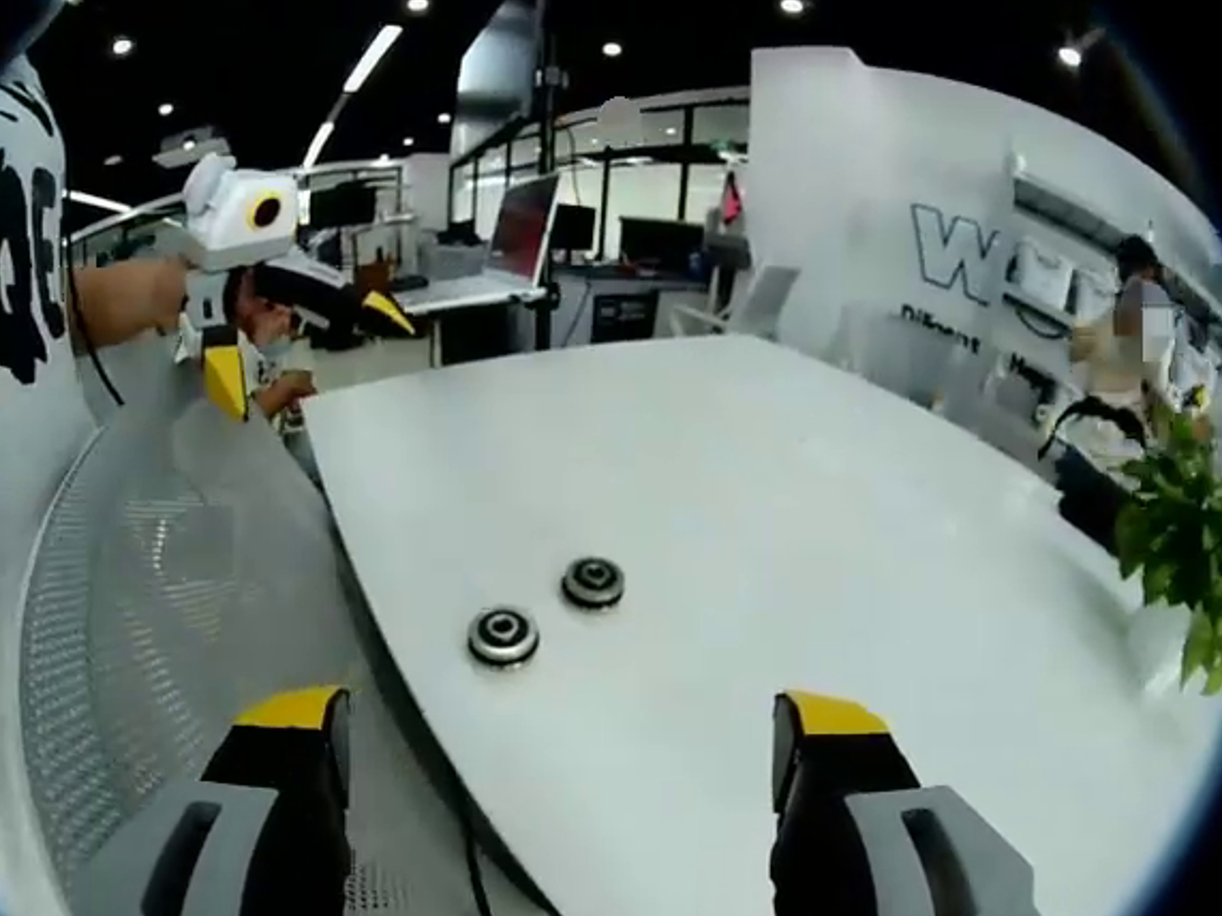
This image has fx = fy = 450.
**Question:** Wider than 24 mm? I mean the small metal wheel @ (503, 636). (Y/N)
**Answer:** Y

